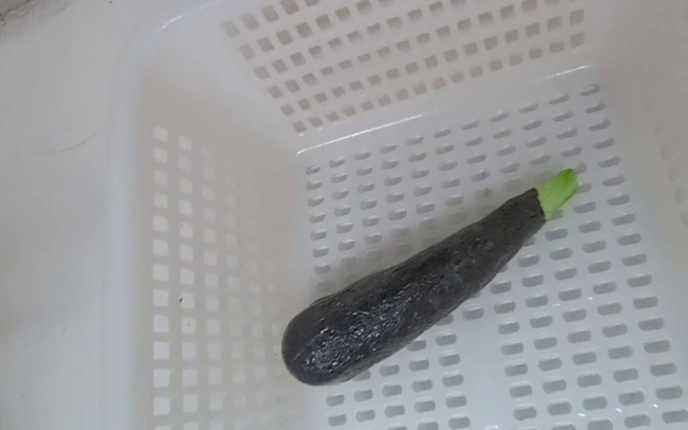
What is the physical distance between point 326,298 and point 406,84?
0.112 m

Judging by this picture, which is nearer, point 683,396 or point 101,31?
point 683,396

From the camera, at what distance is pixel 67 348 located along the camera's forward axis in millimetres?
373

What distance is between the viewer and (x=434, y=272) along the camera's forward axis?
0.253m

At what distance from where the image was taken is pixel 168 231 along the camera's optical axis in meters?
0.253

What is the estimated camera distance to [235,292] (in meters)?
0.278

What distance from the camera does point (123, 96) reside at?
0.260 m

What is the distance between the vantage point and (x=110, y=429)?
21.5 centimetres

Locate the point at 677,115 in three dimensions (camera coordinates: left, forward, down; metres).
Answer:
(-0.146, 0.230, -0.040)

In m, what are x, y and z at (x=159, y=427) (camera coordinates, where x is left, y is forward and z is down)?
(0.072, 0.224, 0.080)

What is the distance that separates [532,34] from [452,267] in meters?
0.113

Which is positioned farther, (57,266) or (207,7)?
(57,266)

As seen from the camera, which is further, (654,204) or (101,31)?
(101,31)

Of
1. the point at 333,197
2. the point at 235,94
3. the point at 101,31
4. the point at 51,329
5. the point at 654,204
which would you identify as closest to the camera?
the point at 654,204

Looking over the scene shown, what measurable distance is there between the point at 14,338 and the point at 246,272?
0.688ft

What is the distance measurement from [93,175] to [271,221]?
16.6 cm

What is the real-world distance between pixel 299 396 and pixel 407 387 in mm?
58

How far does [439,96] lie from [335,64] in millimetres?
59

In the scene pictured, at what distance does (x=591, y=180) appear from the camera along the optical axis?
26.8 centimetres

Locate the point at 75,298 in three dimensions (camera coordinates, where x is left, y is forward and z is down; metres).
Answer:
(0.176, 0.382, 0.053)

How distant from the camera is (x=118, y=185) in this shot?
246 millimetres

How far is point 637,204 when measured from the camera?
10.08 inches

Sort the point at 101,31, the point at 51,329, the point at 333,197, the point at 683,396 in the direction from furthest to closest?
the point at 101,31 → the point at 51,329 → the point at 333,197 → the point at 683,396
